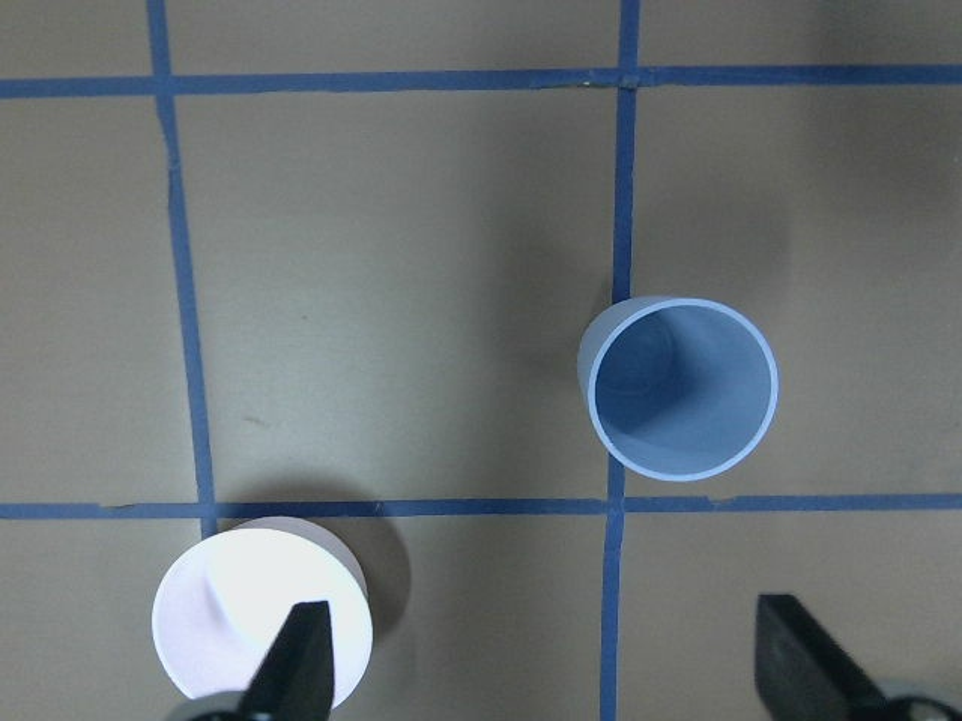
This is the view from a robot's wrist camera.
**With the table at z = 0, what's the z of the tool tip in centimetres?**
About 23.8 centimetres

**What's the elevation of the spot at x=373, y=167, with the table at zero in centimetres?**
About 0.0 centimetres

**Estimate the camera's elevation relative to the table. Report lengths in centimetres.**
About 38.5 centimetres

